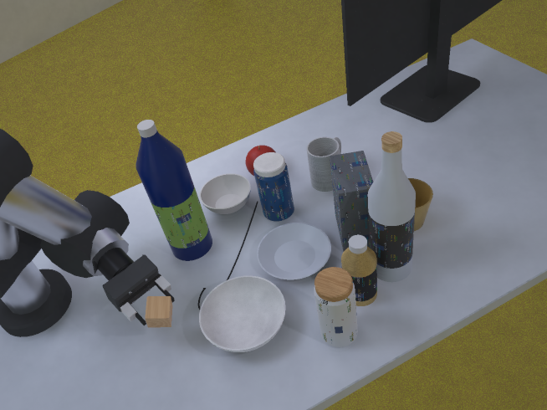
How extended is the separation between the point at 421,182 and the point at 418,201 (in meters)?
0.04

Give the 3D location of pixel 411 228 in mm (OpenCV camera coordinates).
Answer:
(229, 38, 872)

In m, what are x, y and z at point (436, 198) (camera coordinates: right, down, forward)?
(0.337, -0.013, 1.086)

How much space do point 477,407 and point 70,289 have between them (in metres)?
1.11

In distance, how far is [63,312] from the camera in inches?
39.56

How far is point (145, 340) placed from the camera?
3.091ft

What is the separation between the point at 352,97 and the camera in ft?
3.72

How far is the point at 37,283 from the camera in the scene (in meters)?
0.97

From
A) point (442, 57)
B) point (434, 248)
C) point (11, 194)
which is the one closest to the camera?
point (11, 194)

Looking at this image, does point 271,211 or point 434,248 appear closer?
point 434,248

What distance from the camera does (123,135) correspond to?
2.67 m

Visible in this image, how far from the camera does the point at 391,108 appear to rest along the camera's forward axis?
1.33 m

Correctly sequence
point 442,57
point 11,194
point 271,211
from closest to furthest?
point 11,194 → point 271,211 → point 442,57

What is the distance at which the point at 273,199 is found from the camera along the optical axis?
3.463ft

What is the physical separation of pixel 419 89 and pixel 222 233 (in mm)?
655

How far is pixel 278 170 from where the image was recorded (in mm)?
1012

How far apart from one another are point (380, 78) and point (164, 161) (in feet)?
1.81

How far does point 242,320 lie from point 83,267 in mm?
298

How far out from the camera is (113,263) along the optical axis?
888mm

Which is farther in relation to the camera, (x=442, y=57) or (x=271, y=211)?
(x=442, y=57)

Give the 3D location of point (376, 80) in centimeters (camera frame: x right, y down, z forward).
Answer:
(23.1, -27.7, 116.6)

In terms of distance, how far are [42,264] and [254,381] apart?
0.57 m
